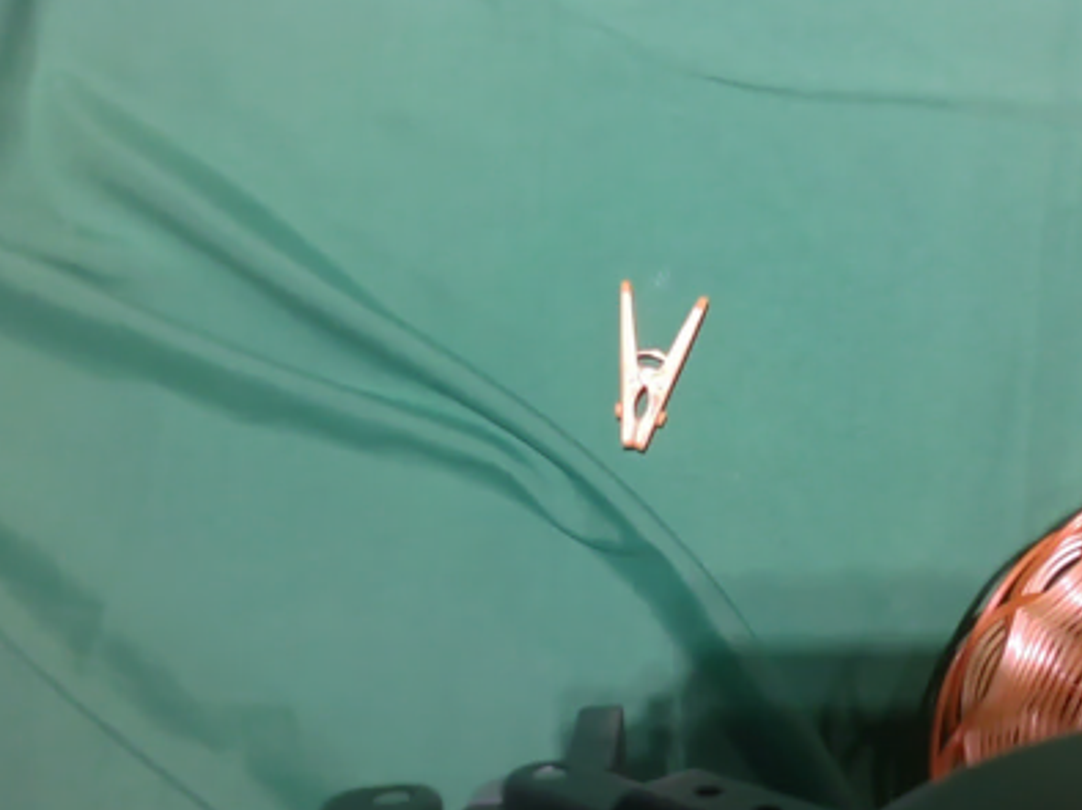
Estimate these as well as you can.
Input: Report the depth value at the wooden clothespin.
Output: The camera is separated from the wooden clothespin by 42.1 centimetres.
